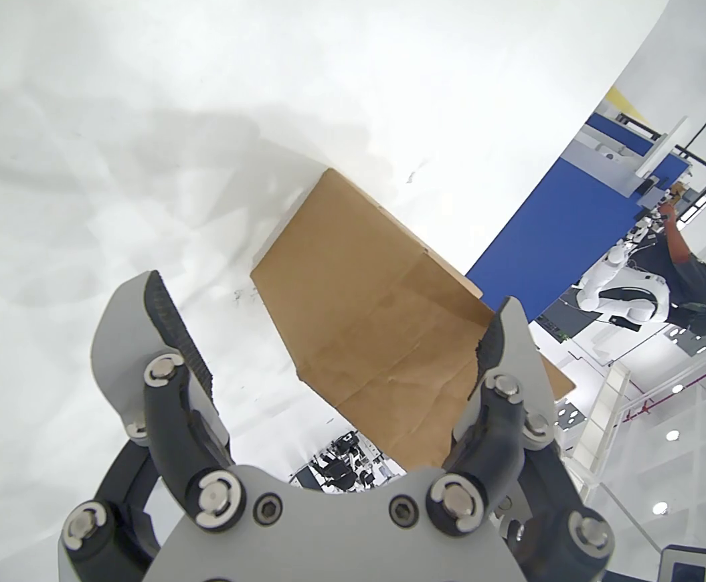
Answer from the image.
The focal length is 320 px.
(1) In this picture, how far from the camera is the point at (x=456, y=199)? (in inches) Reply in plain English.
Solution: The camera is separated from the point at (x=456, y=199) by 12.0 inches.
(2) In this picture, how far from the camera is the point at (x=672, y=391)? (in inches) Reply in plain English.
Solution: The camera is separated from the point at (x=672, y=391) by 233.4 inches.
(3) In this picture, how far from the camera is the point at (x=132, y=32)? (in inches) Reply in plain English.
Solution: The camera is separated from the point at (x=132, y=32) by 3.2 inches.
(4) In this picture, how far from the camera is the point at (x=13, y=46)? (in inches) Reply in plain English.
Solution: The camera is separated from the point at (x=13, y=46) by 2.6 inches.
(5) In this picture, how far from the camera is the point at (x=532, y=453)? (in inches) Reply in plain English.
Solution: The camera is separated from the point at (x=532, y=453) by 3.1 inches.
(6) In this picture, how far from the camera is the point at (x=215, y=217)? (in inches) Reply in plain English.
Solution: The camera is separated from the point at (x=215, y=217) by 5.8 inches.
